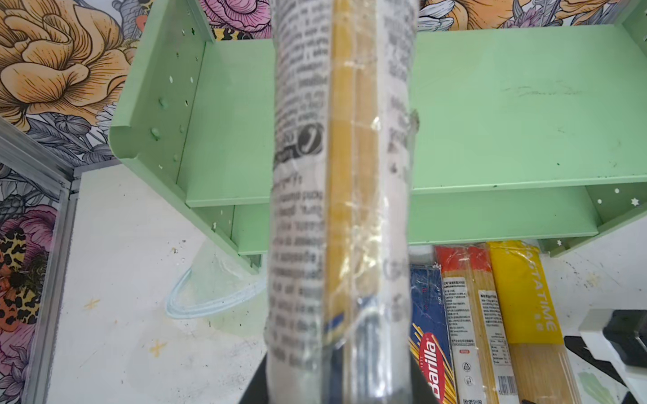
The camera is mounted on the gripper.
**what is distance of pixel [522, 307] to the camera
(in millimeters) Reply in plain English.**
Along the camera's viewing axis, pixel [522, 307] is 451 mm out.

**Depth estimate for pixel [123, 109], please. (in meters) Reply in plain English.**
The camera sees pixel [123, 109] at a depth of 0.206 m.

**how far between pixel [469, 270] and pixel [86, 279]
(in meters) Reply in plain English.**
Pixel [86, 279] lies at a distance from pixel [469, 270] of about 0.628 m.

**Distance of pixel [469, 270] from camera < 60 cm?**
yes

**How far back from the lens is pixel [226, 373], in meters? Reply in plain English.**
The camera is separated from pixel [226, 373] by 0.469 m.

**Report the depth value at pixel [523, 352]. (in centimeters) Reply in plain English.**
From the viewpoint of this photo, pixel [523, 352] is 43.2 cm away.

